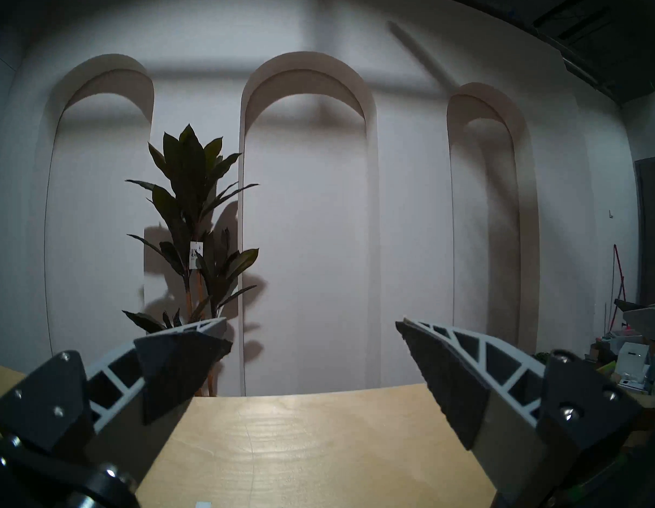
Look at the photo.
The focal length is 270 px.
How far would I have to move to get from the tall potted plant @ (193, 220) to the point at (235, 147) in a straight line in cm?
48 centimetres.

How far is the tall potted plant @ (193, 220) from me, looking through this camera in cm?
117 centimetres.

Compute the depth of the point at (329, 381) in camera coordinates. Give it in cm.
168 centimetres.

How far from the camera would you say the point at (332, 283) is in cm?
168 centimetres.

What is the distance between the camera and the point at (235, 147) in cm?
136 centimetres.

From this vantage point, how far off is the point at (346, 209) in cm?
169 centimetres.

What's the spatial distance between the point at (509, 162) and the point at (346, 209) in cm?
145 centimetres.

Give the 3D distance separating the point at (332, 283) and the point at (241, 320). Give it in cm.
59 centimetres.

